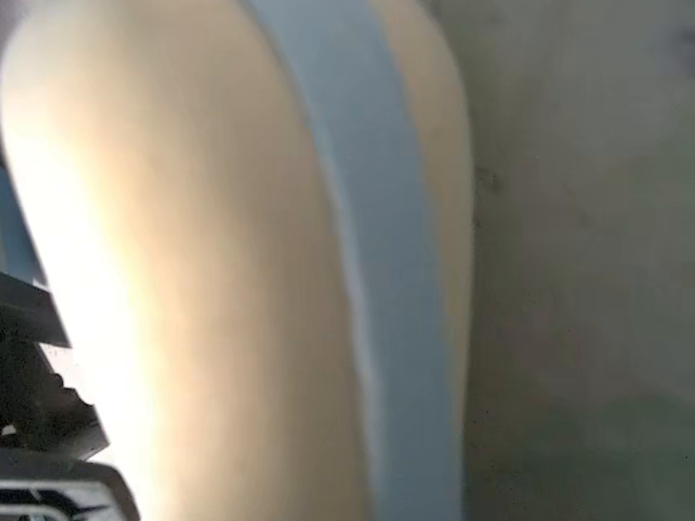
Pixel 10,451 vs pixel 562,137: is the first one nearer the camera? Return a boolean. False
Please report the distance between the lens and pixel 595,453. 7.6 centimetres.
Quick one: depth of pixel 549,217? 7.0 centimetres.
